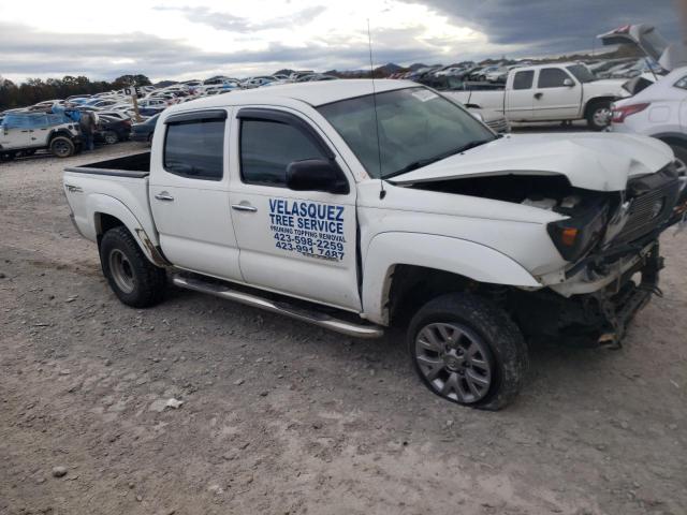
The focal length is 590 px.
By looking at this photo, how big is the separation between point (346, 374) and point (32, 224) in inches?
301

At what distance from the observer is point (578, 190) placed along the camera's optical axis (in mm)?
3152

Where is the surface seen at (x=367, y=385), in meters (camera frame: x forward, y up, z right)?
(3.89, -0.84, 0.16)

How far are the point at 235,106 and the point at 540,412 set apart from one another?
2.90 metres

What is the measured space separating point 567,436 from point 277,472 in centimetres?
156

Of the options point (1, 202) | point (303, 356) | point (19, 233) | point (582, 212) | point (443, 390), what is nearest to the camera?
point (582, 212)

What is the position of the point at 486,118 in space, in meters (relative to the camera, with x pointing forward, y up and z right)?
(10.09, 2.36, 2.44)

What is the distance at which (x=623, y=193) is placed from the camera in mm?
3051

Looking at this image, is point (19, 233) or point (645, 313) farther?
point (19, 233)

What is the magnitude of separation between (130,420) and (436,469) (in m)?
1.98

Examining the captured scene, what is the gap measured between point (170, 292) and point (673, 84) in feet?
20.4

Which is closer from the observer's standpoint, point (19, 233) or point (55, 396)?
point (55, 396)

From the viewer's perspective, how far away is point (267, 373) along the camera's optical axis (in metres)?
4.16

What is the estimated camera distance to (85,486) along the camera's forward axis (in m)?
3.20

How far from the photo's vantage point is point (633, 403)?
339 cm

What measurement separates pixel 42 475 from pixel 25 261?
5017 millimetres

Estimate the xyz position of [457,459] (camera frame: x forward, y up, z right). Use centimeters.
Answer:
(308, -105, 59)

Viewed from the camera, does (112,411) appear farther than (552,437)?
Yes

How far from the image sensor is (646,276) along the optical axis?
3977 mm

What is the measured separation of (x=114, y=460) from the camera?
11.1 ft

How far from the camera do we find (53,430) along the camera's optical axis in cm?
375

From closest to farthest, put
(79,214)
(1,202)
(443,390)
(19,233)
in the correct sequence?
(443,390)
(79,214)
(19,233)
(1,202)

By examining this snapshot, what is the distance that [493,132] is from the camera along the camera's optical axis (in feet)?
14.8
